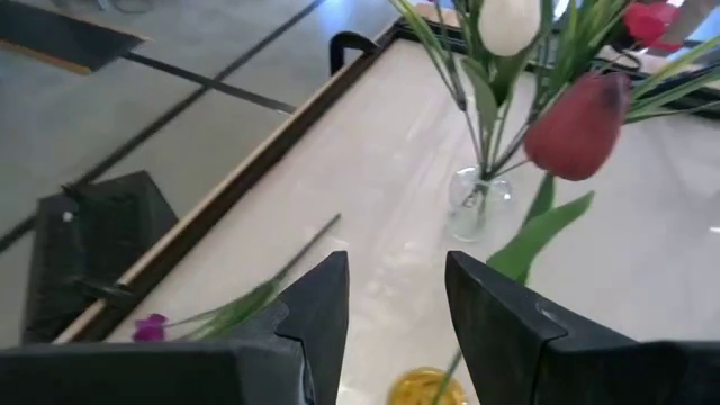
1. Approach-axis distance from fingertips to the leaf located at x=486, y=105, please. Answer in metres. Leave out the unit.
0.190
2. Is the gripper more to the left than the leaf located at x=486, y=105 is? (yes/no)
Yes
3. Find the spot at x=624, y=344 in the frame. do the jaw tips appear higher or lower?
Higher
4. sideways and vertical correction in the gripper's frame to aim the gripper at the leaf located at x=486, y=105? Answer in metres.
0.083 to the right, 0.033 up
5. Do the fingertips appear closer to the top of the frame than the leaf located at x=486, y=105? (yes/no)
No
